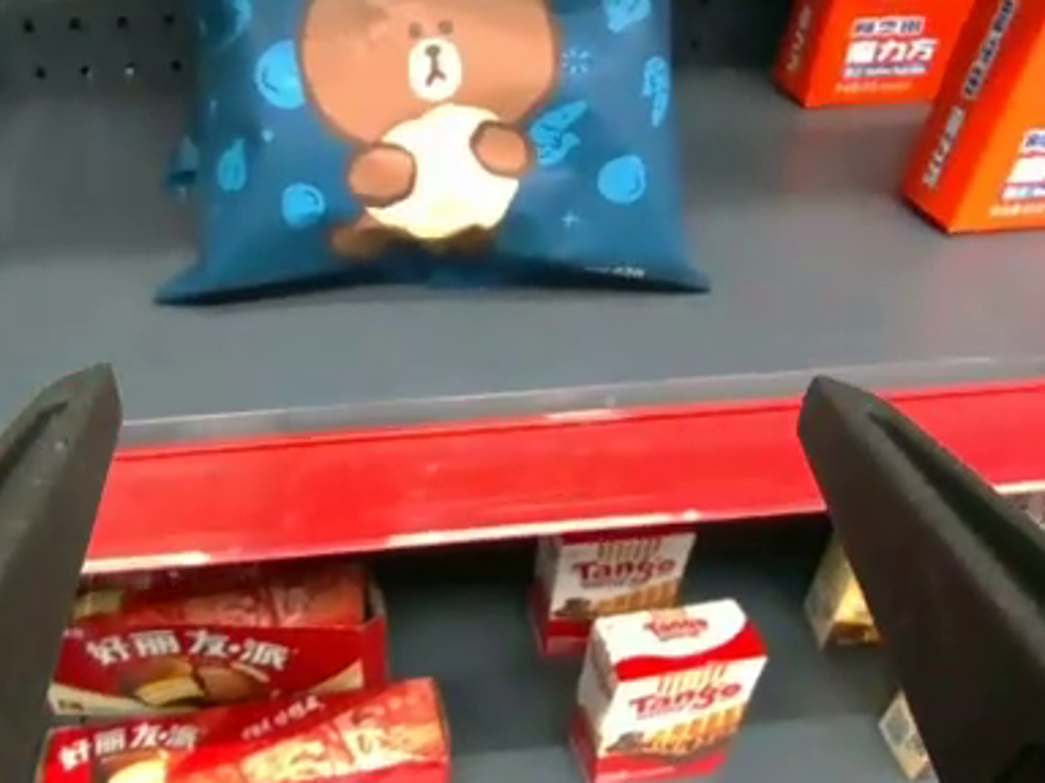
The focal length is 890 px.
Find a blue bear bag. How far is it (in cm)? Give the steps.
Position in the image: (435, 137)
Opposite edges: (192, 118), (675, 118)
Size in pixels = 675 - 192 = 483 px
True size: about 17.7 cm
Depth = focal length * true size / size in pixels = 890 * 17.7 / 483 = 32.6 cm
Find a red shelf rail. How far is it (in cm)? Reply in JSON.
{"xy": [615, 467], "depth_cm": 30.3}
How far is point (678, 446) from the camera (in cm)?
30.3
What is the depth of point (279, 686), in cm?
62.2
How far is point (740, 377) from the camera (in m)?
0.309
